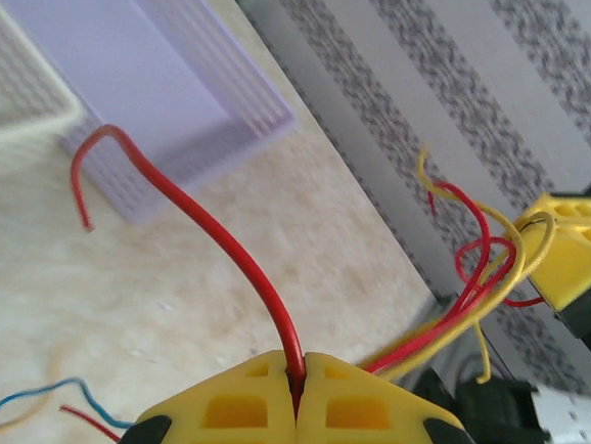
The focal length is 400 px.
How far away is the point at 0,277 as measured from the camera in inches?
11.74

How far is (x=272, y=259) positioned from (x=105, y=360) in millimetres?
223

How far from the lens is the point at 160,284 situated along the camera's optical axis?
0.380 metres

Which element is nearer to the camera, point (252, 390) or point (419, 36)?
point (252, 390)

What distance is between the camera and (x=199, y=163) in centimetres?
47.7

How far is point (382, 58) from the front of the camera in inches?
27.58

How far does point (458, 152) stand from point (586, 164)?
18.0 centimetres

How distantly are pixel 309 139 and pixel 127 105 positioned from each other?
12.12 inches

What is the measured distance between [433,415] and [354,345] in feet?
1.545

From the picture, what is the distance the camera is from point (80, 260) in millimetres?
343

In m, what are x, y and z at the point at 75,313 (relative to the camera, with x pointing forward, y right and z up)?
(0.321, -0.178, -0.074)

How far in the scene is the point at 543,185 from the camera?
2.048 feet

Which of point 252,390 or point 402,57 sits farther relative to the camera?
point 402,57

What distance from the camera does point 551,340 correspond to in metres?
0.688

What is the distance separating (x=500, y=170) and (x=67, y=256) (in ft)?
2.044

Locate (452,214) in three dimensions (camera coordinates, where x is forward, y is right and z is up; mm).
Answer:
(717, 280, 14)

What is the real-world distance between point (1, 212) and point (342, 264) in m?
0.402

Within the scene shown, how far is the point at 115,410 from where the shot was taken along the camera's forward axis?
12.05 inches

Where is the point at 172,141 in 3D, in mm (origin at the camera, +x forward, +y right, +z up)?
(473, -145, 94)

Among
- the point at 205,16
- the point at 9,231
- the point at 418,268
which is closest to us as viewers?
the point at 9,231

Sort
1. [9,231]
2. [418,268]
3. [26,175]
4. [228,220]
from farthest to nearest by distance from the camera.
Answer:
1. [418,268]
2. [228,220]
3. [26,175]
4. [9,231]

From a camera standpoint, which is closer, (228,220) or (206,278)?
(206,278)

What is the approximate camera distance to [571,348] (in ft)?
2.213
